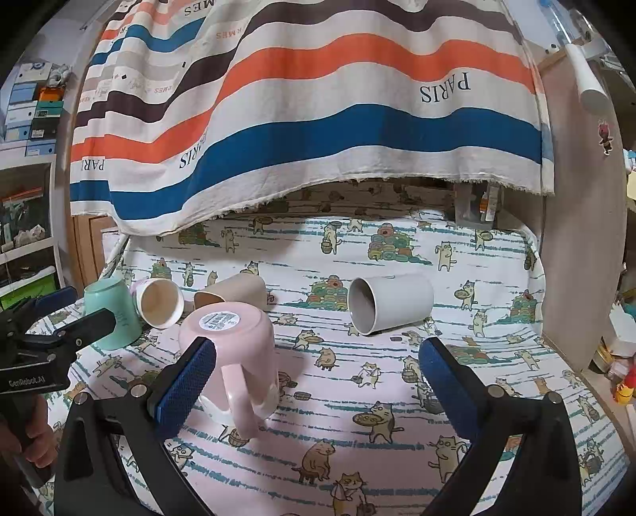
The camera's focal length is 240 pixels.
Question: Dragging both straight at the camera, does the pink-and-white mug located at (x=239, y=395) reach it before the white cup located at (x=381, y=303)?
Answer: yes

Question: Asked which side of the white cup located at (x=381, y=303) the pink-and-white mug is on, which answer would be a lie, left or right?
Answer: right

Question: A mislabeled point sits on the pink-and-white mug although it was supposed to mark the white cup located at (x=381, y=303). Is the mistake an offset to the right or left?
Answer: left

